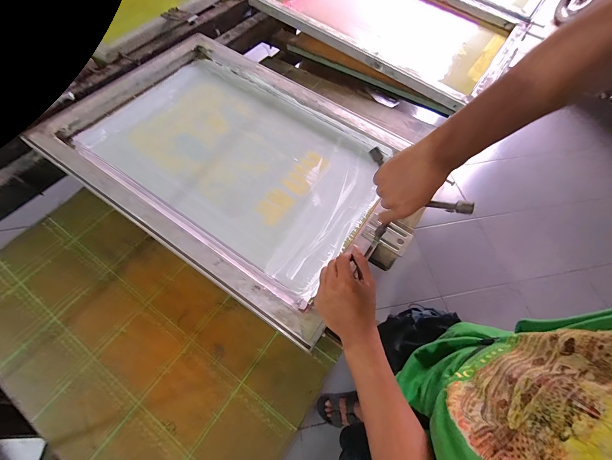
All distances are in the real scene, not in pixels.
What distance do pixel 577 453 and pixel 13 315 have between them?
2.410 feet

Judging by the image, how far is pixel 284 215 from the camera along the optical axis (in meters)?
0.537

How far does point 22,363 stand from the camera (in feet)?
1.415

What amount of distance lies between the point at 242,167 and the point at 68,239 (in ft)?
1.187

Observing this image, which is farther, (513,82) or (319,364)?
(319,364)

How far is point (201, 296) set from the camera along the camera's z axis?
478 mm

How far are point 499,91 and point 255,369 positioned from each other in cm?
47.1

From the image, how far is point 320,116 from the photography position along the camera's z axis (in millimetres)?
678

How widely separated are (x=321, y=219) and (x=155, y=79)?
1.859 feet

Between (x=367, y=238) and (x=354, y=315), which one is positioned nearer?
(x=354, y=315)

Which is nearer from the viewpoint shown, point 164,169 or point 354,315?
point 354,315

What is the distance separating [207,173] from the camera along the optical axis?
22.81 inches

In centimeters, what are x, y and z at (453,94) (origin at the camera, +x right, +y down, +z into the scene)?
(38.4, -35.2, 72.8)

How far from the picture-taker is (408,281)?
1568mm

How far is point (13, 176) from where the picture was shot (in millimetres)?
568

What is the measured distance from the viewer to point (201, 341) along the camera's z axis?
1.457 ft

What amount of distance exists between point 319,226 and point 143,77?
1.913 feet

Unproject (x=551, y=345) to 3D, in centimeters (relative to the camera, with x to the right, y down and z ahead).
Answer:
(24.3, 11.4, 27.6)

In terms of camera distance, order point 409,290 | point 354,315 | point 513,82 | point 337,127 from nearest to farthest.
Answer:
point 513,82 → point 354,315 → point 337,127 → point 409,290

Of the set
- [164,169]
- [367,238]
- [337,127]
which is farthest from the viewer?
[337,127]

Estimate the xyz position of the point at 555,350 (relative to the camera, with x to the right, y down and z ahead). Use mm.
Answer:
(242, 116, 271)

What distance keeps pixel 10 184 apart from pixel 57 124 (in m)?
0.152

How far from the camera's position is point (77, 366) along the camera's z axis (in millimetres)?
429
